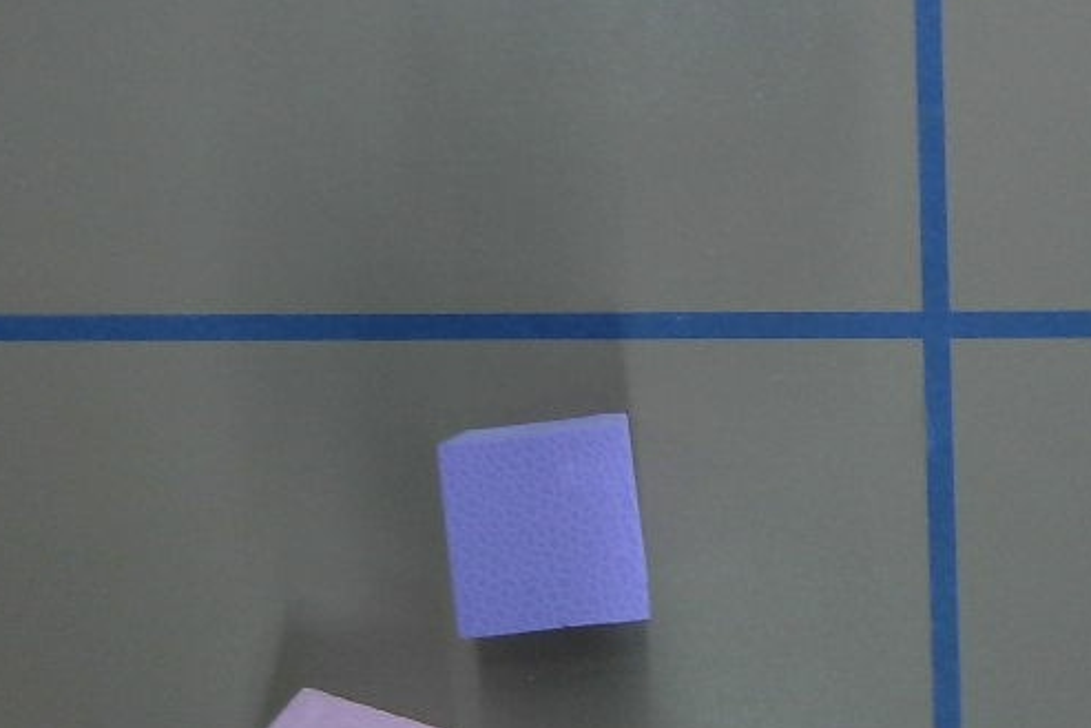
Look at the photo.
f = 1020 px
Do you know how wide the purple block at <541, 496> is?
6.1 cm

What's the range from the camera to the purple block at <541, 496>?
32.2 cm

